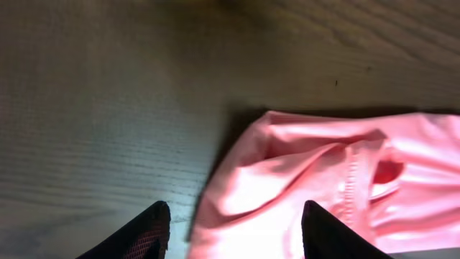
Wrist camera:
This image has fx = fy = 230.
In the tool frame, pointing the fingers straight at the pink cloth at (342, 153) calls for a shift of 0.096 m right and 0.033 m down.
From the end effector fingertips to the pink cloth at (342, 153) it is 0.142 m.
